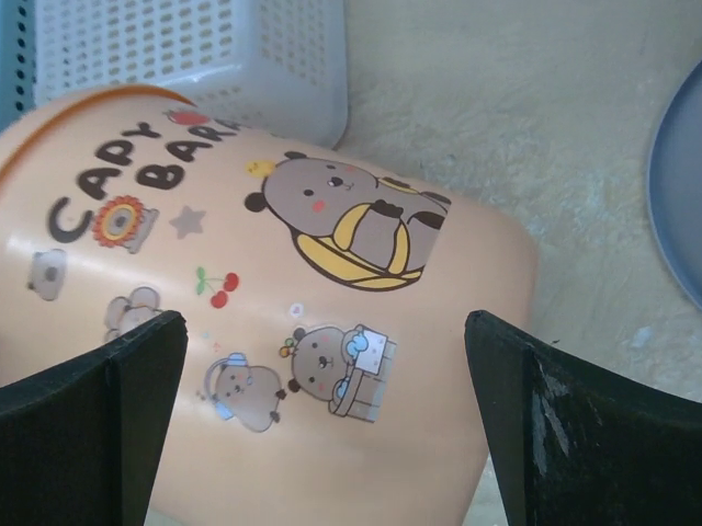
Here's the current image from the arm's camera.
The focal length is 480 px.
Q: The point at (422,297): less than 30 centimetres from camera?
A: Yes.
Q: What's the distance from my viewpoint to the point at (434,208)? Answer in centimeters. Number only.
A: 19.7
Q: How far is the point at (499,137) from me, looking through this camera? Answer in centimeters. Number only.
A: 35.7
